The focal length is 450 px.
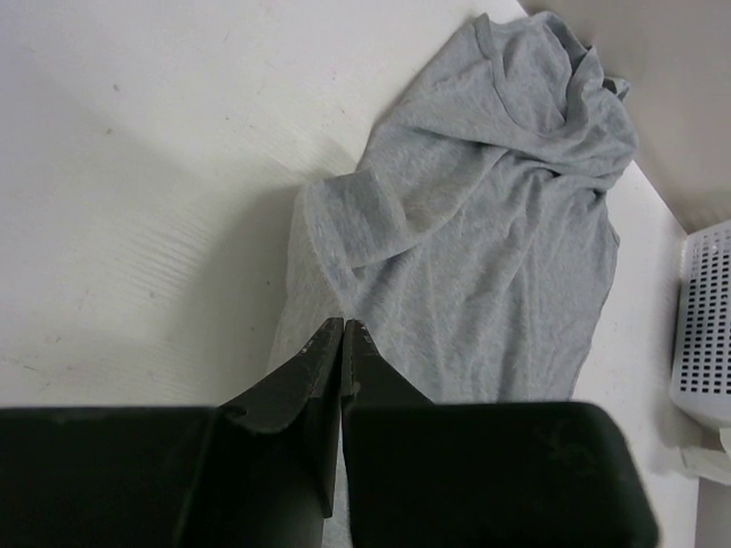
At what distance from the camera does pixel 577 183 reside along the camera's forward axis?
0.503 m

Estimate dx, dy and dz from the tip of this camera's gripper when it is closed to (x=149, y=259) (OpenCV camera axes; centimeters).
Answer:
(-10.6, -2.8, 8.7)

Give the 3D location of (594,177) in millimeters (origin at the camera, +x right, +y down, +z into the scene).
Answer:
(277, -120, 515)

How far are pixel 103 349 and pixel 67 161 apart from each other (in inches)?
3.74

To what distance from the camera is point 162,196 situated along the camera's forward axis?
9.57 inches

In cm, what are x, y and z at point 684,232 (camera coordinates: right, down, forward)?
(52.6, -7.7, 70.6)

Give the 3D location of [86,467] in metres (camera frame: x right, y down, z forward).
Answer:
(-0.019, 0.013, 0.030)

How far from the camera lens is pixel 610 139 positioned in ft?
1.698

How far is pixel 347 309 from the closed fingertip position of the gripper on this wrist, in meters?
0.143

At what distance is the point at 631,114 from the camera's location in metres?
0.577

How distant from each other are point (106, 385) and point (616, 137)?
0.582 meters

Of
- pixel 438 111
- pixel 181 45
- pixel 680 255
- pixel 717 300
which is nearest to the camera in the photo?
pixel 181 45

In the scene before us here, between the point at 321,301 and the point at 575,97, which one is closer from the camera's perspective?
the point at 321,301

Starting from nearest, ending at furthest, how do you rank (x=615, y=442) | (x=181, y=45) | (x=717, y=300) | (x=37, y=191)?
(x=615, y=442), (x=37, y=191), (x=181, y=45), (x=717, y=300)

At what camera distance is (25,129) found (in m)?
0.208

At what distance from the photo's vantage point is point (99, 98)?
0.228 metres

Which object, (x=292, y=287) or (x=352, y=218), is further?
(x=352, y=218)

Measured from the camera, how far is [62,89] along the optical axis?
0.218 m

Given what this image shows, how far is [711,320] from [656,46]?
1.235 ft

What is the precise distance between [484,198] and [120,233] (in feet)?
0.991

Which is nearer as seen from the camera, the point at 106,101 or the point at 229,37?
the point at 106,101

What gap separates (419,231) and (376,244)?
44mm

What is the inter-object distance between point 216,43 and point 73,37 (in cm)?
7.5

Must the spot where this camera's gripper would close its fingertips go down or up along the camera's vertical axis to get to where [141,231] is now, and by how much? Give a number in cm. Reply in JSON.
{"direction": "up", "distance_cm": 4.3}

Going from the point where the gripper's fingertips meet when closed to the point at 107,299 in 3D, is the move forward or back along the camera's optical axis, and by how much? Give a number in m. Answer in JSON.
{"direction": "forward", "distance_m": 0.075}

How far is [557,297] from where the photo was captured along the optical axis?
0.471 meters

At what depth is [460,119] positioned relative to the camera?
38.1 centimetres
